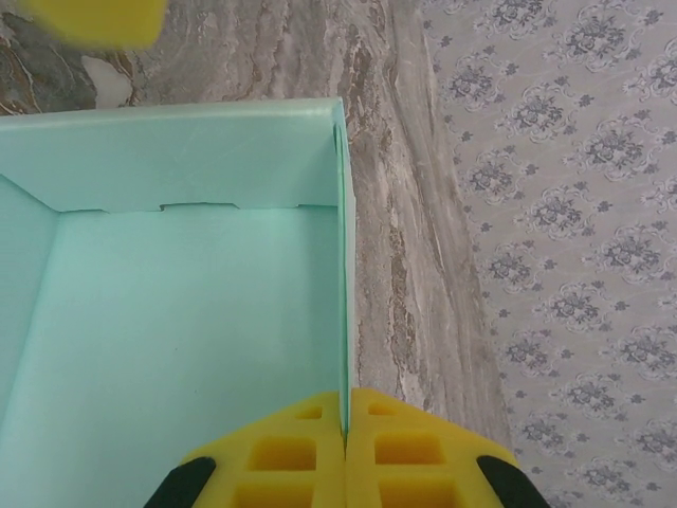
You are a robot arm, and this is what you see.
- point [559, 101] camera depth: 45.1 cm
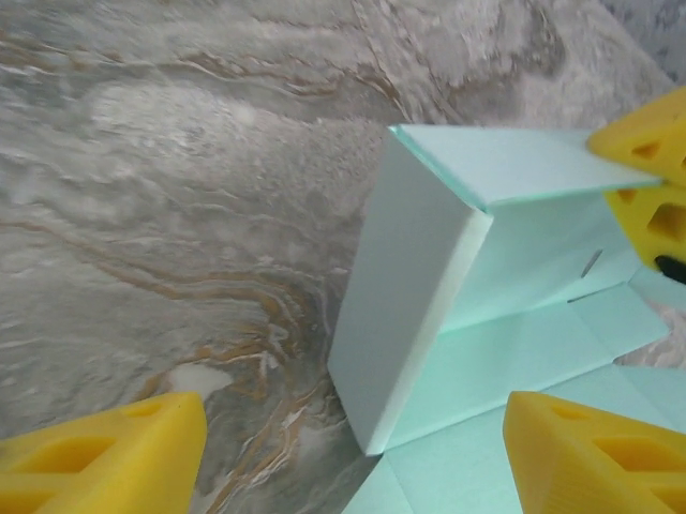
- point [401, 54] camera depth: 27.6 cm
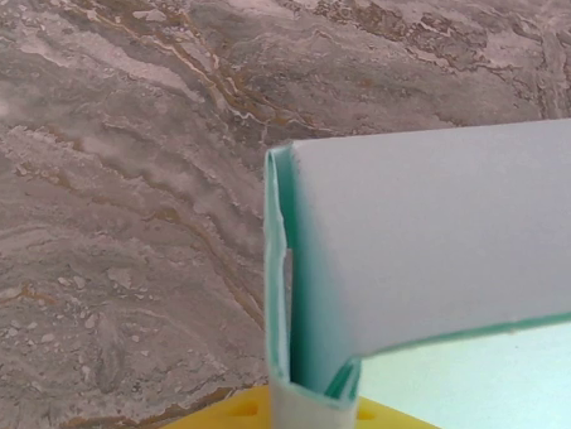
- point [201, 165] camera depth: 23.5 cm
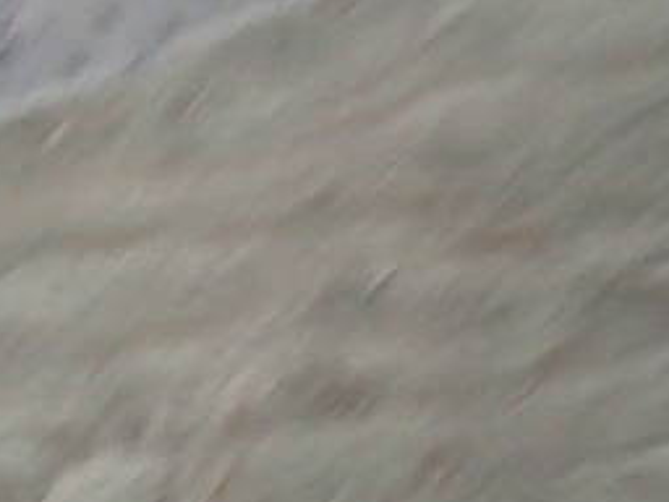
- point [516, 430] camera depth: 31.5 cm
